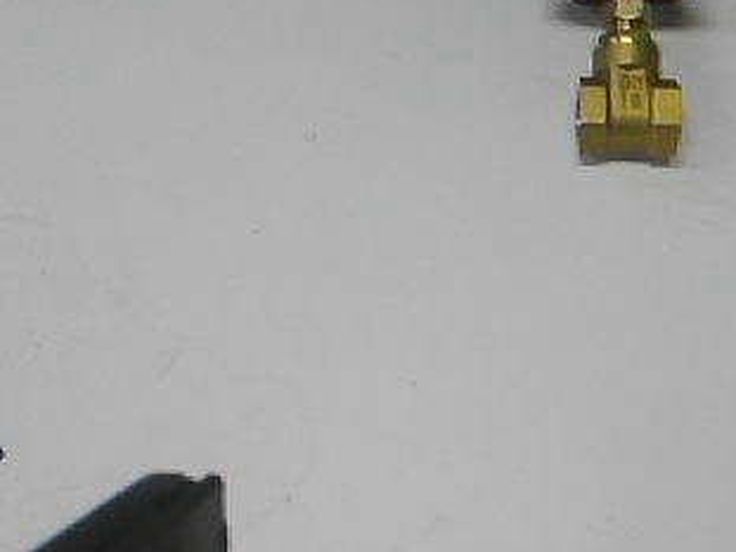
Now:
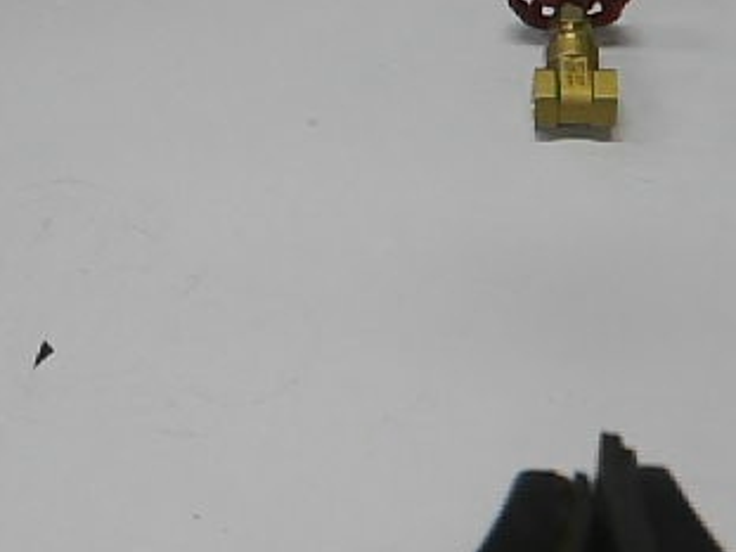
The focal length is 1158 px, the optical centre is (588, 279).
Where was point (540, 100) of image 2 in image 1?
[586, 125]
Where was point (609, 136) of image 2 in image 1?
[669, 160]
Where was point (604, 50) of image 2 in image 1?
[666, 39]
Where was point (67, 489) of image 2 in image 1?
out of view
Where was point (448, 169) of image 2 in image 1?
[473, 204]
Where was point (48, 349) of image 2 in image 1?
out of view
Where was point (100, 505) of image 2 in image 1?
out of view
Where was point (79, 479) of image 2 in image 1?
out of view
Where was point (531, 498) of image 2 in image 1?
on the gripper
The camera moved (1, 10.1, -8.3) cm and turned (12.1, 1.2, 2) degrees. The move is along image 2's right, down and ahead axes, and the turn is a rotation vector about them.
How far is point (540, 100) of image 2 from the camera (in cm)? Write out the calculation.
In image 1: (586, 125)
Lens distortion: small
Without the rotation = (586, 125) rotated by (-12.1, -1.2, -2) degrees = (561, 371)
Shift in y = 371 − 100 = 271 px
Pixels from centre = 371 − 279 = 92 px
Depth = (focal length × move down − pixels from centre × move ahead) ÷ shift = (1158 × 10.1 − 92 × (-8.3)) ÷ 271 = (11695.8 − (-763.6)) ÷ 271 = 12459.4 ÷ 271 = 46.0 cm
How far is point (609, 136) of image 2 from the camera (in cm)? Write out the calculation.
In image 1: (669, 160)
Lens distortion: small
Without the rotation = (669, 160) rotated by (-12.1, -1.2, -2) degrees = (645, 403)
Shift in y = 403 − 136 = 267 px
Pixels from centre = 403 − 279 = 124 px
Depth = (focal length × move down − pixels from centre × move ahead) ÷ shift = (1158 × 10.1 − 124 × (-8.3)) ÷ 267 = (11695.8 − (-1029.2)) ÷ 267 = 12725 ÷ 267 = 47.7 cm
